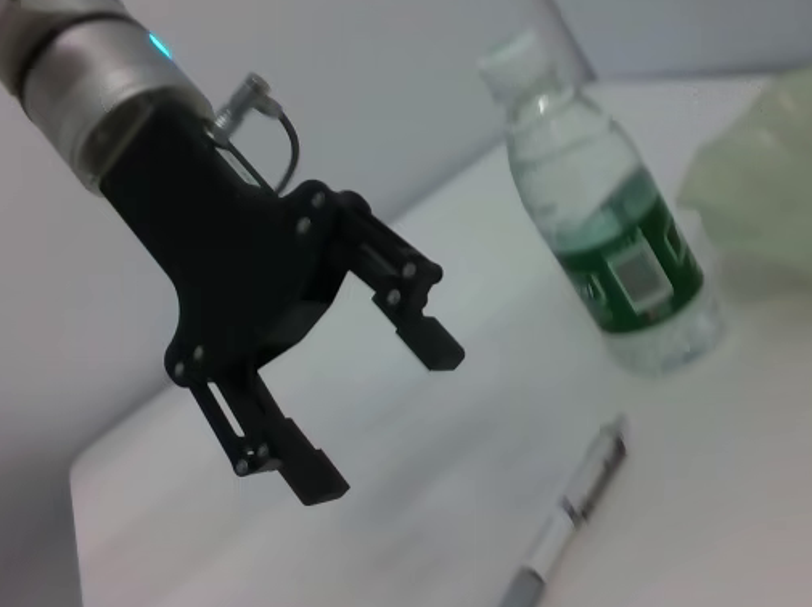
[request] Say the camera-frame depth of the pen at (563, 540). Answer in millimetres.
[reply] 404 millimetres
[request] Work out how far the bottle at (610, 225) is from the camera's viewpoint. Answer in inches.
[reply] 17 inches
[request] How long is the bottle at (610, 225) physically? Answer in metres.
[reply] 0.18 metres
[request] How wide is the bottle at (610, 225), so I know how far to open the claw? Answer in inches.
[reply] 2 inches
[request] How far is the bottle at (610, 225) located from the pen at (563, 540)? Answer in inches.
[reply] 5 inches
